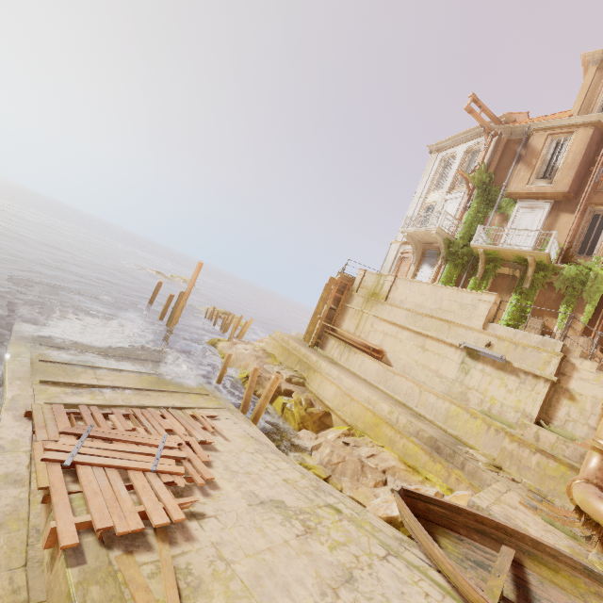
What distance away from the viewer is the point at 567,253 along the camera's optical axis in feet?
50.2

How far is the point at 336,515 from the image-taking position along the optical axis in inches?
264

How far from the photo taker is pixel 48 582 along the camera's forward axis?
13.1 feet

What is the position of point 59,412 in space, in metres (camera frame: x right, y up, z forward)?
(-6.04, -2.77, 7.53)

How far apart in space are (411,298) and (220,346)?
1257cm

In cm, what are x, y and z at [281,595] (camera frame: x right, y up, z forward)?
(-29, -417, 427)

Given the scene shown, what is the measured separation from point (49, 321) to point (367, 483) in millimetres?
16036

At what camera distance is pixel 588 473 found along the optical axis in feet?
22.7

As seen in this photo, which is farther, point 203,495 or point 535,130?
point 535,130

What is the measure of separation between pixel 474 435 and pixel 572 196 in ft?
45.7

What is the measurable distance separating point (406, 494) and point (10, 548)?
22.3ft

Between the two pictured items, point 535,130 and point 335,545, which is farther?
point 535,130

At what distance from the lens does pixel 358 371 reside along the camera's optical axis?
15.7m

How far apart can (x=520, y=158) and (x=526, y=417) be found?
16.1 meters

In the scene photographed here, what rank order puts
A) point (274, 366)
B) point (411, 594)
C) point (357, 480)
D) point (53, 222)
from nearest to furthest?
point (411, 594), point (357, 480), point (274, 366), point (53, 222)

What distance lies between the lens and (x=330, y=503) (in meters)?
7.20

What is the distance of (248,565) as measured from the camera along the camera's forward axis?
15.3ft

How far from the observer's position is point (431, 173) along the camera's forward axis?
2388 cm

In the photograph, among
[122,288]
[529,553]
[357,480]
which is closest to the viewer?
[529,553]

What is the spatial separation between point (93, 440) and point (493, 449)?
11.7m

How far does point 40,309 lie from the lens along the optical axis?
17.3 meters

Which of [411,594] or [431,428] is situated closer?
[411,594]

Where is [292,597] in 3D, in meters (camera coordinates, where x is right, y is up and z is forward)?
(-0.13, -4.21, 4.29)
